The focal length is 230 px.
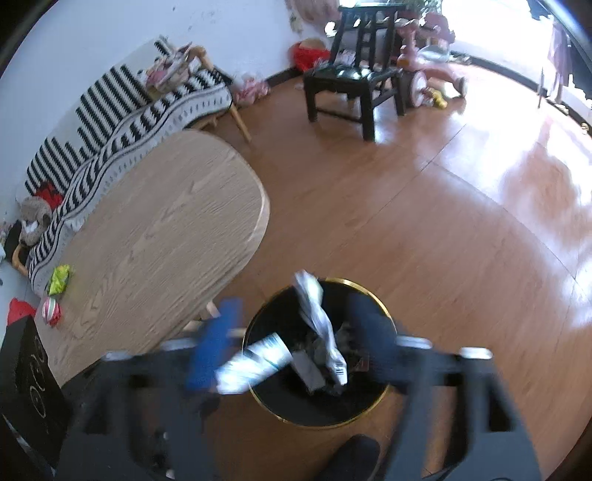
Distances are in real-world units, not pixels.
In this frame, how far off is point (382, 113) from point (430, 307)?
3.376ft

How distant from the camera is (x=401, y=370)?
63 millimetres

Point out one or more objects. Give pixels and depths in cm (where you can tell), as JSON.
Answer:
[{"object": "oval wooden table", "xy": [155, 237], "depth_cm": 26.1}, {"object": "twisted white wrapper", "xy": [320, 318]}, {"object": "printed foil wrapper", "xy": [255, 361]}, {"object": "striped sofa", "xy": [111, 122]}]

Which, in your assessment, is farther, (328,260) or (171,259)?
(328,260)

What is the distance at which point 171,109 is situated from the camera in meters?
0.78

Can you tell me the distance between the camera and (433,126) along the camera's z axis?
0.87m

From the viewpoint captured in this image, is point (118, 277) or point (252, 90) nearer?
point (118, 277)

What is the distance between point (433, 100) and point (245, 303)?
1417mm

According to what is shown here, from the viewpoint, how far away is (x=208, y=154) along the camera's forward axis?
33.5 cm

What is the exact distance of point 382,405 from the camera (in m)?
0.42

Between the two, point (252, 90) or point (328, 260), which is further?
point (252, 90)

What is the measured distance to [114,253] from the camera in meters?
0.28

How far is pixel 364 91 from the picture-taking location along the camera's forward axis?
29.67 inches

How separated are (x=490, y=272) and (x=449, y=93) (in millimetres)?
1308

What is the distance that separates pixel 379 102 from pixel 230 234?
971 millimetres

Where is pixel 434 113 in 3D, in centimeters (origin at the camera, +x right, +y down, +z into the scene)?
(76.2, -71.2, 93.0)

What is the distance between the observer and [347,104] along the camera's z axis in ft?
3.95

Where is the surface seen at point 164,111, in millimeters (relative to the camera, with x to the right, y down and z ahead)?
(-602, -590, 770)
